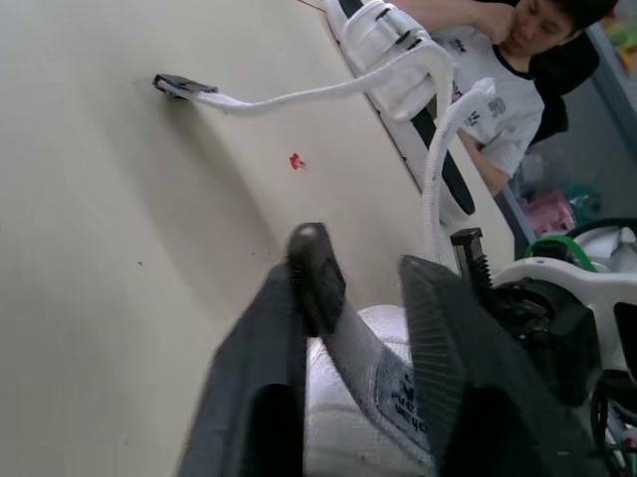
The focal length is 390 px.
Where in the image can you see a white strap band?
(348, 368)

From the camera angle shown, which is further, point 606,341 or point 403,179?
point 403,179

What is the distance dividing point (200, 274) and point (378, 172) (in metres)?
0.204

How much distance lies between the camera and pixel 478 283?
0.193 metres

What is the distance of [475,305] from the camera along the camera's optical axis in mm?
74

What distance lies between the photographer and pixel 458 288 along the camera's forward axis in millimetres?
78

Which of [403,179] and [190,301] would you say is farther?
[403,179]

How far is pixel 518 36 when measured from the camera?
950 millimetres

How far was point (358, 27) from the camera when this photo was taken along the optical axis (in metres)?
0.355

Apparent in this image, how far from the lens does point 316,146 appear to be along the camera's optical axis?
244 mm

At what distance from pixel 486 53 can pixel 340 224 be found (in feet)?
3.316

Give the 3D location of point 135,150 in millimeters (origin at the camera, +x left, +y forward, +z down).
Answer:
(66, 140, -32)

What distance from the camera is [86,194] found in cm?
11.9

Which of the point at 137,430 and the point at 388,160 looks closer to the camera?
the point at 137,430

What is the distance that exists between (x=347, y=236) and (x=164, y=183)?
11.3 cm

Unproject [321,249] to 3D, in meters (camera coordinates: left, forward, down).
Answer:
(0.000, 0.092, 0.003)

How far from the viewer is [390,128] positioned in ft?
1.212

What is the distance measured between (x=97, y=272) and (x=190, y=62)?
0.119 metres
